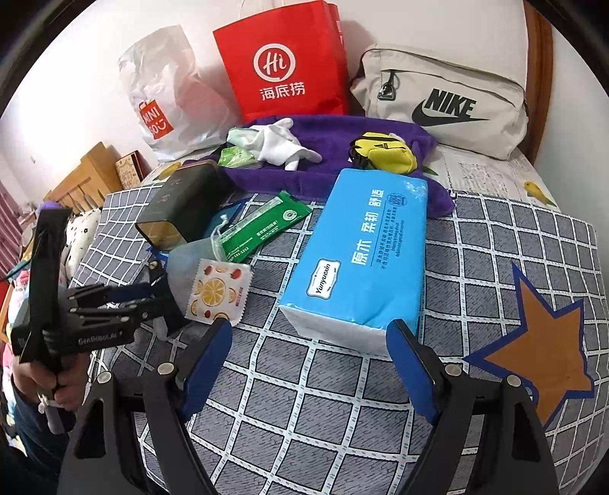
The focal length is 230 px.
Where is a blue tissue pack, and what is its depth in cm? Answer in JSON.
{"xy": [356, 279], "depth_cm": 14.2}
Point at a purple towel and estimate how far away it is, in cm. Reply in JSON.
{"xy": [326, 134], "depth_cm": 38.7}
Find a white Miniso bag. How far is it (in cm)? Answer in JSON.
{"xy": [185, 117], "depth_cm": 37.2}
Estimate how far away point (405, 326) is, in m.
0.101
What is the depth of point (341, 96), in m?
0.366
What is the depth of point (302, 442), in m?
0.132
